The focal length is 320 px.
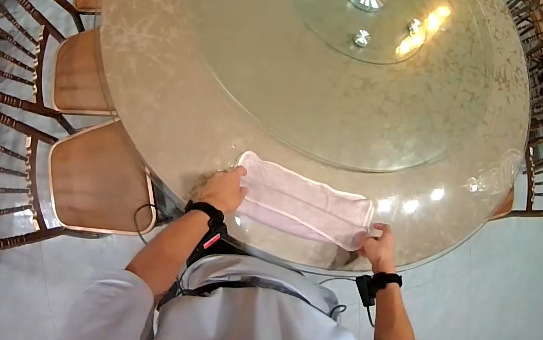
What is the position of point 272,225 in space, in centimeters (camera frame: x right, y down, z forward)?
(0.3, 12.3, 68.9)

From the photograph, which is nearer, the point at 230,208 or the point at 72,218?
the point at 230,208

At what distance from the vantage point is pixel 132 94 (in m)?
0.687

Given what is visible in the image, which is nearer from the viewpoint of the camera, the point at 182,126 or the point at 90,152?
the point at 182,126

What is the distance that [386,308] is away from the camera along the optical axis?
0.506 meters

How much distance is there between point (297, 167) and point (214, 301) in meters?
0.389

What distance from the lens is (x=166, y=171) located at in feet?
2.183

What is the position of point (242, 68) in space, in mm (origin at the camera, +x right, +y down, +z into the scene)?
(-71, -247, 736)

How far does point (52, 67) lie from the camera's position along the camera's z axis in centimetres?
121.5

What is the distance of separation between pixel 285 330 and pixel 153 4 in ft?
2.631

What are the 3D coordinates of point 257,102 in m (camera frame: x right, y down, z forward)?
(-0.033, -0.159, 0.725)

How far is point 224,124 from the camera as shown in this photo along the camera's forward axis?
0.705 m

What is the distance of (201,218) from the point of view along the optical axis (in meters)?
0.490

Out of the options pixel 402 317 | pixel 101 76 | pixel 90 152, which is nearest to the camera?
pixel 402 317

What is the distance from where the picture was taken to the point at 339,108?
75.8 centimetres

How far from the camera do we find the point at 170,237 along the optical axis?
1.424 feet

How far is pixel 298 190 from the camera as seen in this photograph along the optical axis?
70.7 centimetres

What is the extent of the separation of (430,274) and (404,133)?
129.9cm

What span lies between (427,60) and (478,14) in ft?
1.521

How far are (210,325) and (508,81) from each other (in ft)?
4.236

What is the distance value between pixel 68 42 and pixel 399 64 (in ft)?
3.847

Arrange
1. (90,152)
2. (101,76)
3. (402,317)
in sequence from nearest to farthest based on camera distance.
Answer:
(402,317), (101,76), (90,152)
